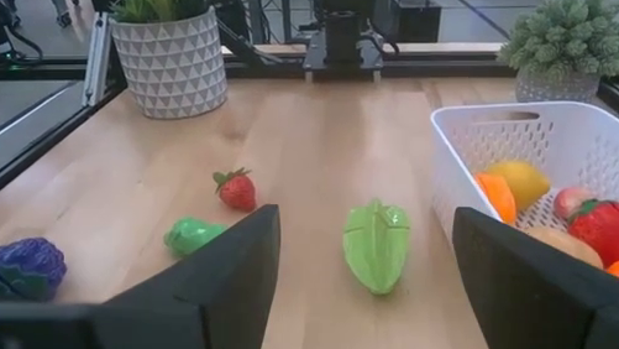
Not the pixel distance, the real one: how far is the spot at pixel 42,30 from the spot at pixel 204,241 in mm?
4293 mm
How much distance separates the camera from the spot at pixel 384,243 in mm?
283 mm
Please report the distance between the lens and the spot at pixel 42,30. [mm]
3662 mm
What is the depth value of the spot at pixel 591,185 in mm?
344 mm
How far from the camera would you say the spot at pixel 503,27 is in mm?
3301 mm
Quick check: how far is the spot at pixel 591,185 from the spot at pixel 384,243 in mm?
211 mm
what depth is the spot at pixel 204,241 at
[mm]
308 mm
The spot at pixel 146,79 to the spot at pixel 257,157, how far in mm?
188 mm
